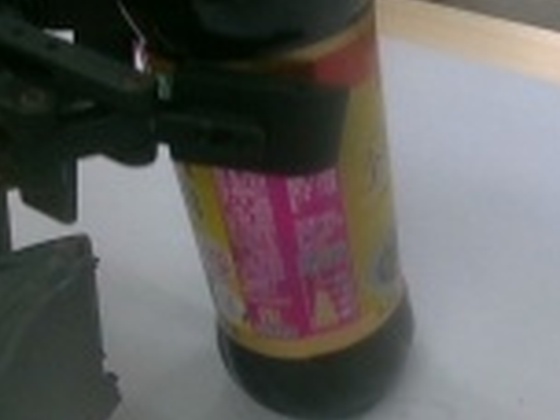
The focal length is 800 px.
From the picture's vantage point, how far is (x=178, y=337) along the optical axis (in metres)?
0.304

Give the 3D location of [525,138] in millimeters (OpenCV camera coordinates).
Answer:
(120, -35, 382)

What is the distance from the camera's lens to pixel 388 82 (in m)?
0.444

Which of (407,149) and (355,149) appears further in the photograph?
(407,149)

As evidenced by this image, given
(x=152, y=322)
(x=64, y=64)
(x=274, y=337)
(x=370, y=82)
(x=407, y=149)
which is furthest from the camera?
(x=407, y=149)

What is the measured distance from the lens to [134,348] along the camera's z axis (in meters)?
0.303

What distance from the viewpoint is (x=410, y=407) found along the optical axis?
26.0 centimetres

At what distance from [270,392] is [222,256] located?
0.052 metres

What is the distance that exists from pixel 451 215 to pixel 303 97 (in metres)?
0.177

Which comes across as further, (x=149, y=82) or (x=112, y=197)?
(x=112, y=197)

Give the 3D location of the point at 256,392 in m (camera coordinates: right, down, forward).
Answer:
(-0.007, 0.057, 0.253)

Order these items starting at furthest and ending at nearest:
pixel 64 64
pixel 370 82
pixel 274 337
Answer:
1. pixel 274 337
2. pixel 370 82
3. pixel 64 64

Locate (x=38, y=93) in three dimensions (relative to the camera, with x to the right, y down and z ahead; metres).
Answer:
(-0.050, -0.024, 0.174)

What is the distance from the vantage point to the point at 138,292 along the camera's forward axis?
327 mm

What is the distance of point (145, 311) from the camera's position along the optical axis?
1.045ft

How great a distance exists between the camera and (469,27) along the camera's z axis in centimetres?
54.0

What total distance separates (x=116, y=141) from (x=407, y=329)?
0.121m

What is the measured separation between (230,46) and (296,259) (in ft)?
0.209

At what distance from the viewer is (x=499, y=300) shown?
294 mm

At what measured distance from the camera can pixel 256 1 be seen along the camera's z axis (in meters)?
0.174

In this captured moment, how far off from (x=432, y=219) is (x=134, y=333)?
0.131 meters

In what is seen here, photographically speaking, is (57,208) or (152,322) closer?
(57,208)

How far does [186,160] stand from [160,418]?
0.122 m
